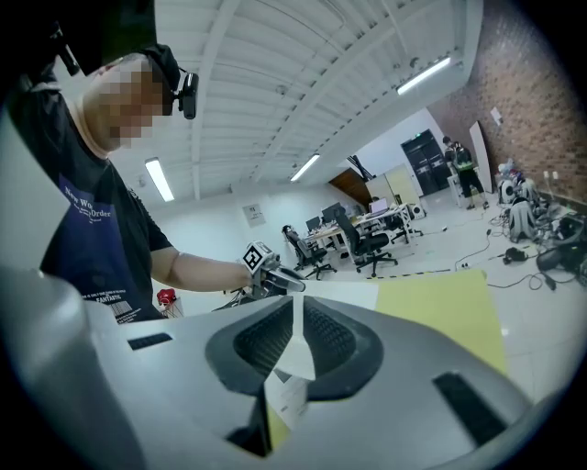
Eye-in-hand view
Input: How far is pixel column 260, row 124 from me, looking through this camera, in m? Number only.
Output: 1.96
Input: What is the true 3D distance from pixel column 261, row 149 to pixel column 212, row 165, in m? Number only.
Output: 1.08
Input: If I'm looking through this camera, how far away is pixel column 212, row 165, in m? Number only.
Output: 2.42
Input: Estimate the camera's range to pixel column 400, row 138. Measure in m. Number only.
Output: 5.29
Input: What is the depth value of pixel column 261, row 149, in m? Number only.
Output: 2.65
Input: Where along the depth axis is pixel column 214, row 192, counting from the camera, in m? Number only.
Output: 3.28
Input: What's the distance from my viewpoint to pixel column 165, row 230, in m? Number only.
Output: 2.46
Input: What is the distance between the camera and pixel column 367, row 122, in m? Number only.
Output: 2.60
